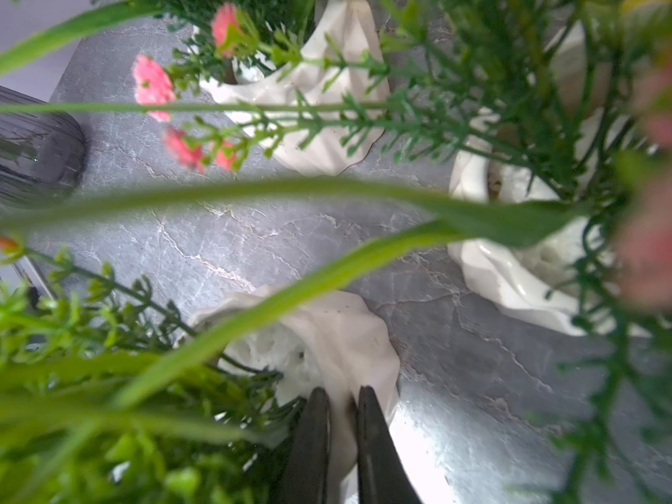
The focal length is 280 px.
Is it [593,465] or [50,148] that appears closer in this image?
[593,465]

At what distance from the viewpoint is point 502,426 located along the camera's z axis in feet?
0.457

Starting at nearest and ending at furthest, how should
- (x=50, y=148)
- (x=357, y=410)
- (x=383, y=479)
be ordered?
(x=383, y=479) < (x=357, y=410) < (x=50, y=148)

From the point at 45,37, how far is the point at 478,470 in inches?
9.07

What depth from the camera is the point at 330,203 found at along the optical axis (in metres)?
0.187

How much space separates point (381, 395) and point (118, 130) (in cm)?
32.7

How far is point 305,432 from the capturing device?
0.075 meters

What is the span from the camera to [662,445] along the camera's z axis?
119mm

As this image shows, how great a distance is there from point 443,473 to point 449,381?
0.137 ft

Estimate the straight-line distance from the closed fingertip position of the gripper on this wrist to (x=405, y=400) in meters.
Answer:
0.075

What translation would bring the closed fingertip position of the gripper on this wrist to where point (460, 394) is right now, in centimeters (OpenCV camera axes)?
(6.3, 2.0, 5.1)

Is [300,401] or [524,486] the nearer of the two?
[300,401]

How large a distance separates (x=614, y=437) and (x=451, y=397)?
0.067 metres

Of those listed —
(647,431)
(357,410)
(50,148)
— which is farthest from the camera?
(50,148)

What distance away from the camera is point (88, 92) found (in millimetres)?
305

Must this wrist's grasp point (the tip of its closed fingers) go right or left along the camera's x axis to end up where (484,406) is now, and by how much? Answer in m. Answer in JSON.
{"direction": "right", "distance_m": 0.073}

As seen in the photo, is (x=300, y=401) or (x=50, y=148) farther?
(x=50, y=148)

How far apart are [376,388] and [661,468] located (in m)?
0.125

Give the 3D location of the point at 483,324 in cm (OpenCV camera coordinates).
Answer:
(7.7, 3.5, 14.8)

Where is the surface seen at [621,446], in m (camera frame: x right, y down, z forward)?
(0.124, 0.079, 0.124)

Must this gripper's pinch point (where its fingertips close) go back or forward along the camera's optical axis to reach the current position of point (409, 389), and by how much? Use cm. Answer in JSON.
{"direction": "forward", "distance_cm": 5.9}

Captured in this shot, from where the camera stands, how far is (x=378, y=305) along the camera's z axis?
0.167 metres

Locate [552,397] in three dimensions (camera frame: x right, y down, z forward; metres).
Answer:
(0.102, 0.064, 0.134)

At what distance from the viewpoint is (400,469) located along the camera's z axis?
6.4 cm

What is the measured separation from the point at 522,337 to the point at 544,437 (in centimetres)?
4.2

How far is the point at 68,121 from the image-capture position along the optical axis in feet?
0.909

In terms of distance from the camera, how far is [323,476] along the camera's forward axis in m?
0.067
